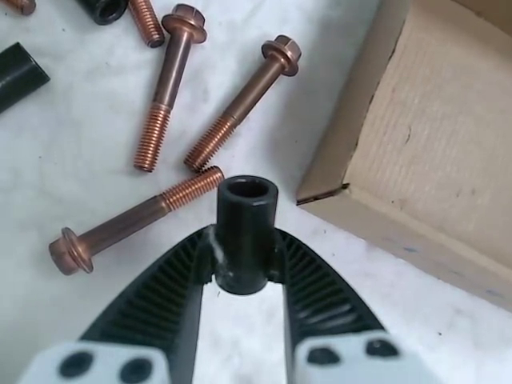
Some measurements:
1. Need the upright black sleeve at (246, 208)'s length. Give it in mm. No need to be exact.
44
2. Teleop here, how wide is the upright black sleeve at (246, 208) so I can set the jaws in mm? No need to be exact.
22
3. how far away is the empty cardboard box at (432, 144) from the camera in this shot
Give it in mm. No need to be exact.
214
4. What's the camera's distance to the upright black sleeve at (246, 208) in mm? No need to be exact.
116
